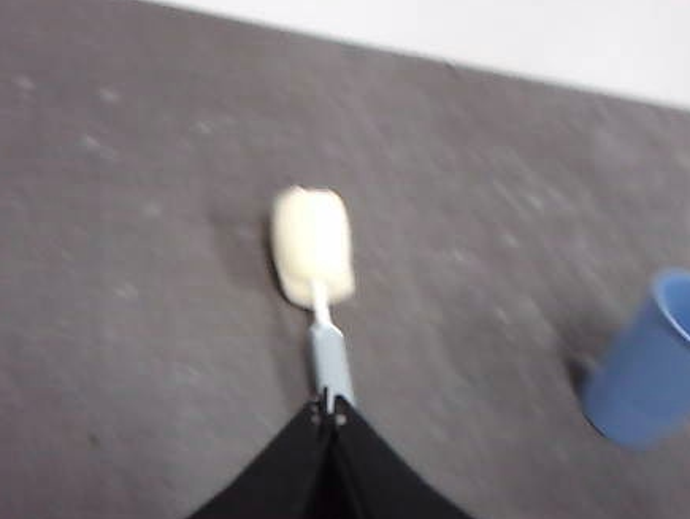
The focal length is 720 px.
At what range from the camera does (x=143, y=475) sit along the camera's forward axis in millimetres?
363

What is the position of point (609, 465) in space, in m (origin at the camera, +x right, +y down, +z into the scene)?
(0.179, 0.139, 0.490)

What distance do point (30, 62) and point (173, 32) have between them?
16.2 centimetres

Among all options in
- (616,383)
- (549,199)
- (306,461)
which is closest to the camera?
(306,461)

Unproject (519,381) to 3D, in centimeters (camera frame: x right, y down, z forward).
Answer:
(12.5, 8.8, 51.9)

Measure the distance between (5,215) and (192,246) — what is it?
120 millimetres

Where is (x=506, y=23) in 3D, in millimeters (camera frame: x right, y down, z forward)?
(192, -281, 869)

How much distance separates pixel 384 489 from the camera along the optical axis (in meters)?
0.093

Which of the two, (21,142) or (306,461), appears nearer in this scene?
(306,461)

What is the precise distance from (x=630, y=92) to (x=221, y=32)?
57.7 centimetres

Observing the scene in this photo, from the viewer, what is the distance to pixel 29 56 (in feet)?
1.959

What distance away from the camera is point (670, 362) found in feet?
1.473

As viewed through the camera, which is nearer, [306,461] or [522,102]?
[306,461]

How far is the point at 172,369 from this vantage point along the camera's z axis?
16.43 inches

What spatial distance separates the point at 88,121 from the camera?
56.1 centimetres

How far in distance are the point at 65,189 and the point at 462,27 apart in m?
0.538

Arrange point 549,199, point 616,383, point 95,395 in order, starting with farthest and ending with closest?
point 549,199, point 616,383, point 95,395

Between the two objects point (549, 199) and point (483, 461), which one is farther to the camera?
point (549, 199)

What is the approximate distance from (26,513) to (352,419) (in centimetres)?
27.5

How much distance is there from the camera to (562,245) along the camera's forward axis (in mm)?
675

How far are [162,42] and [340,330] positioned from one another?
367mm

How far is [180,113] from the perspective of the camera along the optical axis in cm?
61.3

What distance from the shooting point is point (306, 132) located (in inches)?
26.11
